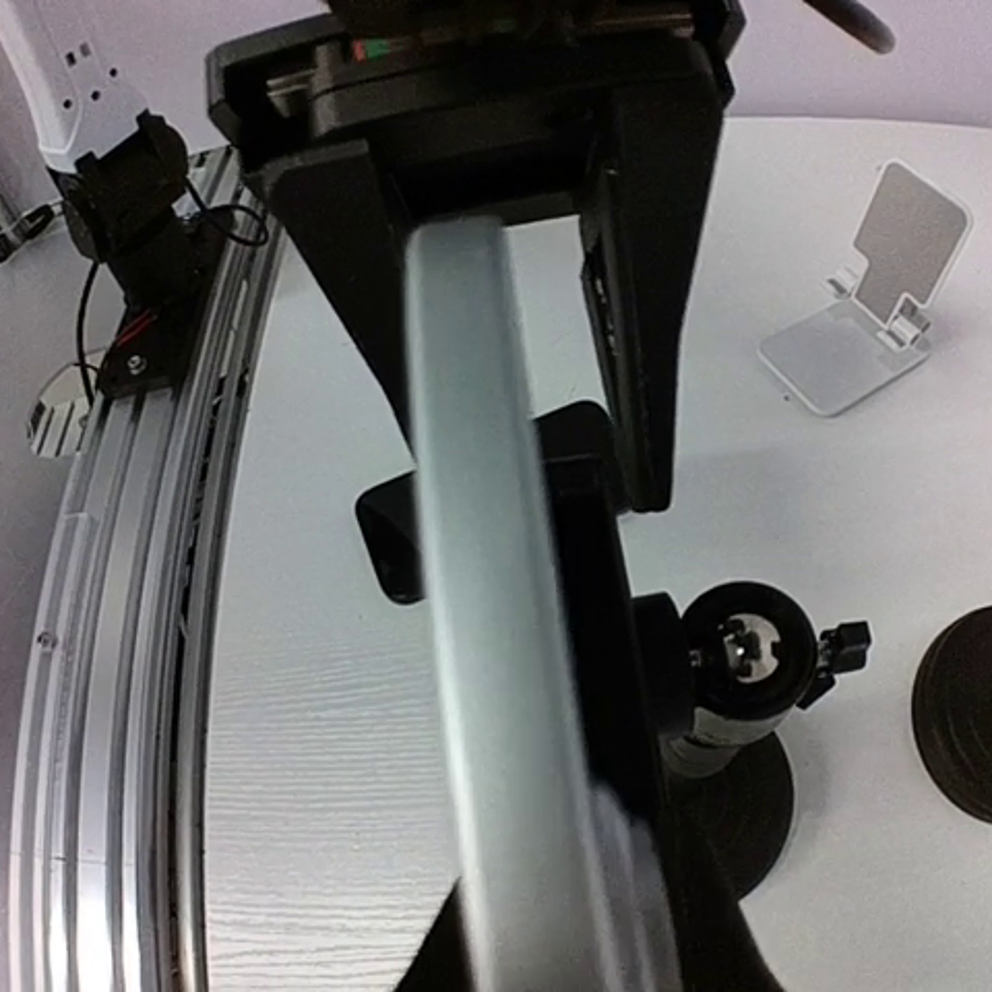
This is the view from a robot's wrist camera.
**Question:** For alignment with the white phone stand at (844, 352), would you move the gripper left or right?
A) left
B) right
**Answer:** B

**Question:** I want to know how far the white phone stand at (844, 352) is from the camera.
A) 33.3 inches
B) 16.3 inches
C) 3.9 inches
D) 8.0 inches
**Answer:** B

